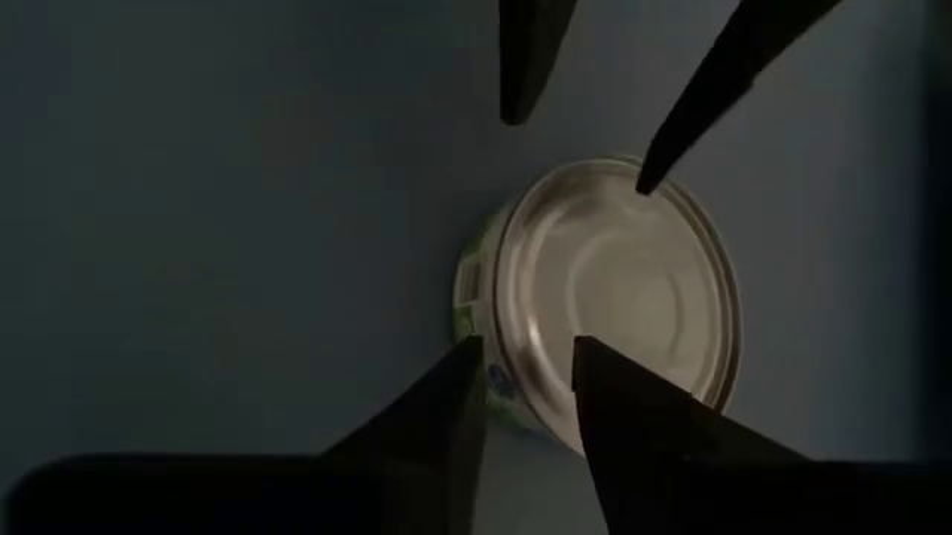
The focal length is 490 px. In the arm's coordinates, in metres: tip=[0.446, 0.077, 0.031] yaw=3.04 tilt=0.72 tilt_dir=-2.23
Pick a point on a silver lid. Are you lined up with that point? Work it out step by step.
Silver lid: pixel (616, 275)
Where the gripper would land if lowered vertically: (509, 355)
Gap right in the picture ~ 0.035 m
Gap up in the picture ~ 0.023 m
Picture right, in the arm's axes = (cos(yaw), sin(yaw)) = (cos(3.04), sin(3.04)) = (-0.995, 0.101)
Picture up, in the arm's axes = (-sin(yaw), cos(yaw)) = (-0.101, -0.995)
Move = gap right * picture right + gap up * picture up = 0.035 * (-0.995, 0.101) + 0.023 * (-0.101, -0.995) = (-0.037, -0.019) m
Goal = tip + move = (0.446, 0.077) + (-0.037, -0.019) = (0.409, 0.058) m
Length of the move = sqrt((-0.037)**2 + (-0.019)**2) = 0.042 m
Lined up (within 0.02 m)? 0.042 >= 0.02, so no
